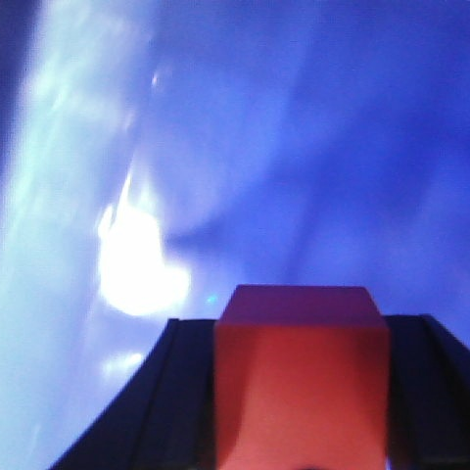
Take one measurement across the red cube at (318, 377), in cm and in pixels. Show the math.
Actual span ≈ 3.3 cm
Endpoints: (214, 377), (389, 377)
Span in the image = 389 − 214 = 175 px
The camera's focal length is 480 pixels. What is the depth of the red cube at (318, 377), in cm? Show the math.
Distance = focal length × actual span ÷ span in the image = 480 × 3.3 ÷ 175 = 9.1 cm
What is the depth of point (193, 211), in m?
0.173
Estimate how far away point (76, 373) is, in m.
0.172
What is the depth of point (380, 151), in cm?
17.4
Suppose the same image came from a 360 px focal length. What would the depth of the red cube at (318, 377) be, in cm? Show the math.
Distance = focal length × actual span ÷ span in the image = 360 × 3.3 ÷ 175 = 6.8 cm
